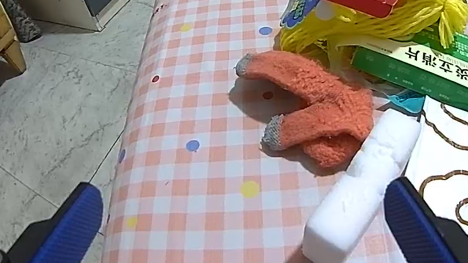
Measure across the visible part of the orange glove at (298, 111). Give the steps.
Physical size ≈ 8.1 cm
Endpoints: (285, 150), (316, 61)
Apparent size = sqrt((316 - 285)^2 + (150 - 61)^2) = 94 px
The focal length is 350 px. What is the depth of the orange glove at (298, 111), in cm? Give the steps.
Distance = focal length * physical size / apparent size = 350 * 8.1 / 94 = 30.2 cm
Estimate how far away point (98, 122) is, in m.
0.90
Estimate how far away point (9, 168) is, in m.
0.82
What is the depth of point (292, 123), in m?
0.27
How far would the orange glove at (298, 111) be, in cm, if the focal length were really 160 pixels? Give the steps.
Distance = focal length * physical size / apparent size = 160 * 8.1 / 94 = 13.8 cm
